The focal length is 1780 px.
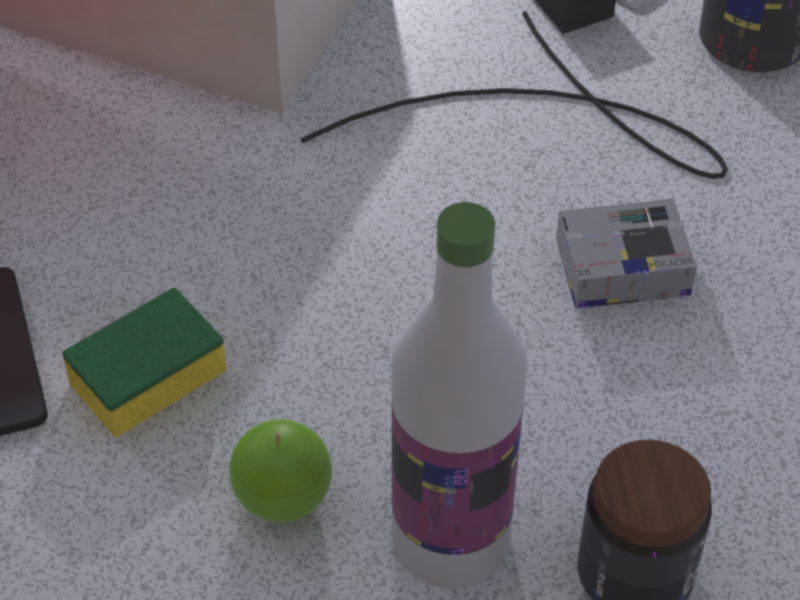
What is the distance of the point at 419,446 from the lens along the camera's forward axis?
1.005 m

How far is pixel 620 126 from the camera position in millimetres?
1369

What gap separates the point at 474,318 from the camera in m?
0.942

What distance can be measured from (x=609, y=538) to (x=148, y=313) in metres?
0.361

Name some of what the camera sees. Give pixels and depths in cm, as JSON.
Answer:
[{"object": "sponge", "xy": [145, 361], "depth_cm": 118.1}, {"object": "box", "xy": [625, 253], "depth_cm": 124.8}]

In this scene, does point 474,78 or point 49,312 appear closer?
point 49,312

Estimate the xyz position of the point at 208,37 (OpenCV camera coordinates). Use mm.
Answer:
(-146, -200, 1350)

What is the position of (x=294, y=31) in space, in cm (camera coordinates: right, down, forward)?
(-8.0, -20.4, 134.8)

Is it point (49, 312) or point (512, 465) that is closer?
point (512, 465)

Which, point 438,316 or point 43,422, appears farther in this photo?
point 43,422

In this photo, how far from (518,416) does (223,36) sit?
47.2cm

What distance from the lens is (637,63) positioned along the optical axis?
1417 millimetres

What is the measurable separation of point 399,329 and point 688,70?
0.349 m

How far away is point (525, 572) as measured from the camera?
1122mm

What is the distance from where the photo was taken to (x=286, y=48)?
1.344 metres

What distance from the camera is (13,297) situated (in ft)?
4.106

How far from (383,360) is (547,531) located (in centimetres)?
17.4

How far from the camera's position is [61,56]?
1.420m
